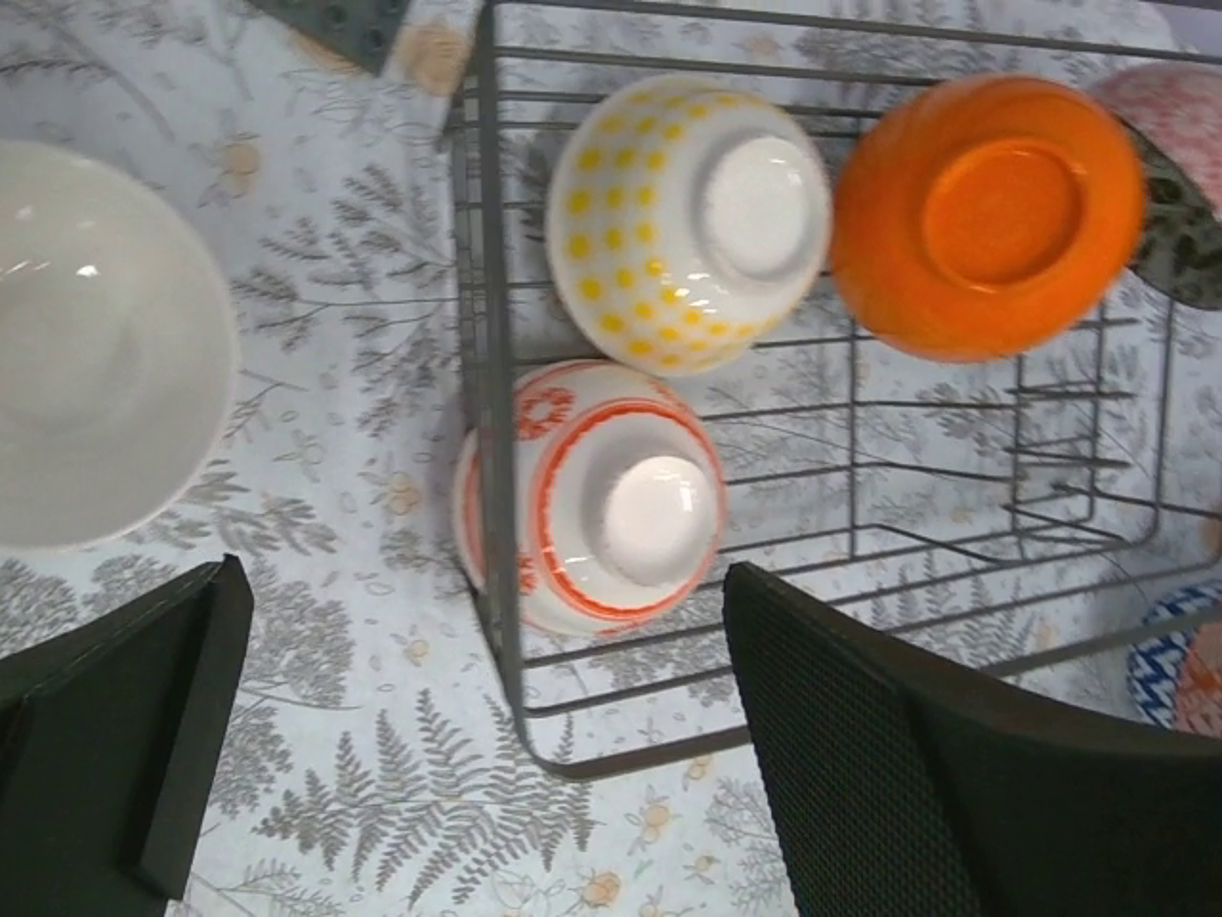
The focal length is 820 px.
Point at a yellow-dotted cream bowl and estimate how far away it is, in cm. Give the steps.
Pixel: (688, 220)
Opposite edges: (571, 319), (793, 120)
Apparent span = √((793 − 571)² + (319 − 120)²) = 298 px
Real span ≈ 10.7 cm
Depth = focal length × real span / apparent span = 820 × 10.7 / 298 = 29.4 cm
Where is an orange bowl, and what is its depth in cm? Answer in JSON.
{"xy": [988, 216], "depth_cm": 29.9}
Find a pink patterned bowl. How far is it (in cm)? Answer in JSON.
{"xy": [1217, 172], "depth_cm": 30.4}
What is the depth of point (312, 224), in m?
0.32
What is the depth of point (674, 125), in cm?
29.0
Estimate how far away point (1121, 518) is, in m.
0.49
